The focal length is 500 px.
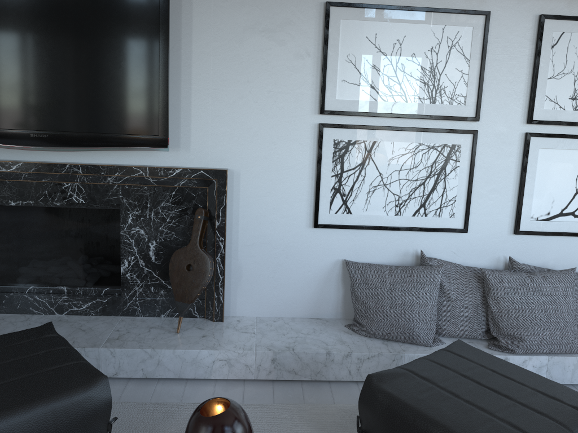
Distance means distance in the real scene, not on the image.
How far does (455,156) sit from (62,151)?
188cm

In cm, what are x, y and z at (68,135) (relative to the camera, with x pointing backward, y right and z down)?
(-227, -100, -28)

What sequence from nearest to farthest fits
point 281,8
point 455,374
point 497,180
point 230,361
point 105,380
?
point 105,380 → point 455,374 → point 230,361 → point 281,8 → point 497,180

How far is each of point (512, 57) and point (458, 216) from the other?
0.82 meters

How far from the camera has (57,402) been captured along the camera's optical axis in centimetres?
143

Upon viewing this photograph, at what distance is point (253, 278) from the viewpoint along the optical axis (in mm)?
2556

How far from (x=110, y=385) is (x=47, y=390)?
76 cm

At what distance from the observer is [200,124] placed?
242 cm

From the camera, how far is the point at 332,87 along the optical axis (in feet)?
7.90

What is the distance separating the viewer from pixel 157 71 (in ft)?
7.39

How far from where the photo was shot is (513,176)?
2.54 meters

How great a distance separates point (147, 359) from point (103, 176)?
87 centimetres

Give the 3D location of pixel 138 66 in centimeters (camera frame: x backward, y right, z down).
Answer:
(-224, -68, -59)

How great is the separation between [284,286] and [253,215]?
0.41 m

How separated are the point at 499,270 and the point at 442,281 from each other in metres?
0.32

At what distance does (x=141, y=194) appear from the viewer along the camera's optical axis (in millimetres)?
2424

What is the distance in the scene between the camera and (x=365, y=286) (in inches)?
96.0

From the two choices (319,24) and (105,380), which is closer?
(105,380)

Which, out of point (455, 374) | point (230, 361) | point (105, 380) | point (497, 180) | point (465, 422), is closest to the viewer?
point (465, 422)

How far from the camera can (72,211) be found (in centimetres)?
246

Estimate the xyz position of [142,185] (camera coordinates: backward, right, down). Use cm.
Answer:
(-241, -71, -5)

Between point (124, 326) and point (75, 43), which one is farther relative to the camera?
point (124, 326)

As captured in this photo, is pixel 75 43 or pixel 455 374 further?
pixel 75 43
